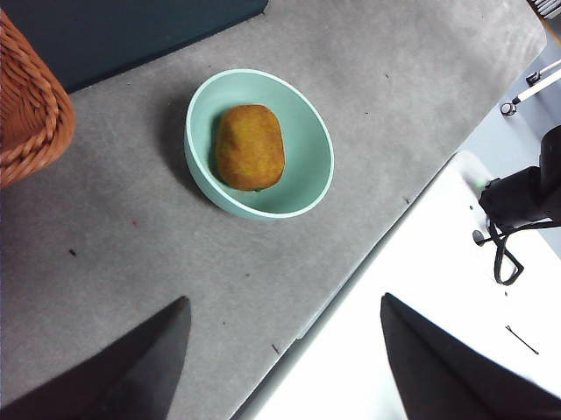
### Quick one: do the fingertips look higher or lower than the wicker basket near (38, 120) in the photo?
In the photo, the fingertips appear lower than the wicker basket near (38, 120).

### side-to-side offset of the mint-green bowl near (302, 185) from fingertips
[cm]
From here, 1.2 cm to the right.

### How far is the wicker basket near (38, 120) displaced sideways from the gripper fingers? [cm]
Around 13.9 cm to the left.

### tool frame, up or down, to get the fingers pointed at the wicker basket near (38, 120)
It's up.

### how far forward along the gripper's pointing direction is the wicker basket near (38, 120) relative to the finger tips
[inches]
4.7 in from the fingertips.

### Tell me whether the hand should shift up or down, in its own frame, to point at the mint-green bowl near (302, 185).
Go down.

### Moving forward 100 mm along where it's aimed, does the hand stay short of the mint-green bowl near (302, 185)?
Yes

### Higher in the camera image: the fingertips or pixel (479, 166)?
In the camera image, pixel (479, 166) appears higher than the fingertips.

